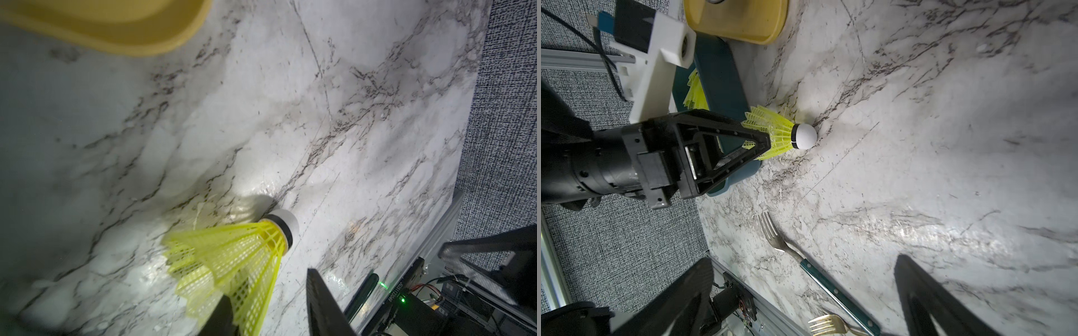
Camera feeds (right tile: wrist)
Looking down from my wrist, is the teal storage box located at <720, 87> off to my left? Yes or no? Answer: Yes
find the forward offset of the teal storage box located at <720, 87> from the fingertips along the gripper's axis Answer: 0.224 m
